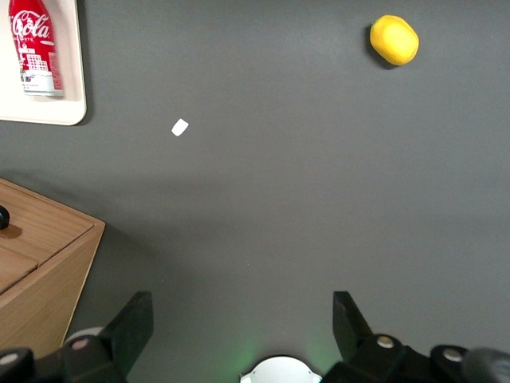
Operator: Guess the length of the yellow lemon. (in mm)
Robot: That's around 79mm.
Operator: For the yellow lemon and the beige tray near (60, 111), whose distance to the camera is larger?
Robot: The beige tray is further.
